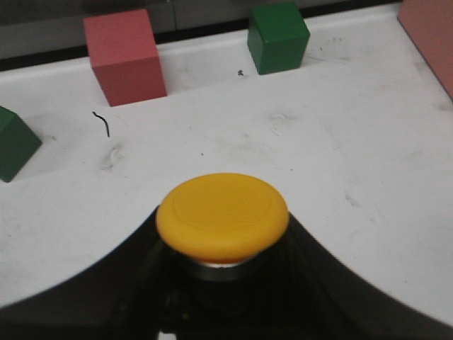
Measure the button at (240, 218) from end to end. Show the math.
True size ≈ 3.7 cm
Endpoints: (156, 218), (288, 218)
Size in the image = 288 − 156 = 132 px
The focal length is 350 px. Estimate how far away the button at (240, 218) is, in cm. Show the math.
Depth = focal length × true size ÷ size in the image = 350 × 3.7 ÷ 132 = 9.8 cm
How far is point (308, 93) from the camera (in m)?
0.374
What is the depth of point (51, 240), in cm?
29.3
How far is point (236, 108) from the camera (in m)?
0.362
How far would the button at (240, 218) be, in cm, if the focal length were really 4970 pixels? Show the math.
Depth = focal length × true size ÷ size in the image = 4970 × 3.7 ÷ 132 = 139.3 cm
